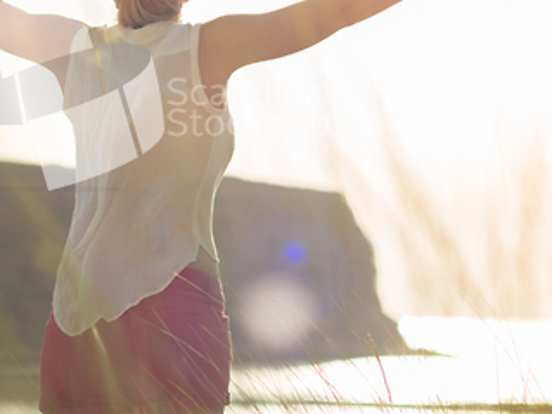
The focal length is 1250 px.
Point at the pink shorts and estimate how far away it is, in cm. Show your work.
Pixel: (142, 355)
Endpoints: (40, 392), (229, 326)
Size in the image = sqrt((229 - 40)**2 + (392 - 326)**2) = 200 px
Real size ~ 39.5 cm
Distance = focal length * real size / size in the image = 1250 * 39.5 / 200 = 246.9 cm
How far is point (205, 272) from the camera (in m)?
2.515
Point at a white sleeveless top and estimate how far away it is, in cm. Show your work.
Pixel: (139, 167)
Endpoints: (111, 319), (163, 21)
Size in the image = sqrt((163 - 111)**2 + (319 - 21)**2) = 303 px
Real size ~ 61.8 cm
Distance = focal length * real size / size in the image = 1250 * 61.8 / 303 = 255.0 cm
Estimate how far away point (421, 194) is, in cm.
225.0
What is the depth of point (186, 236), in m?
2.528
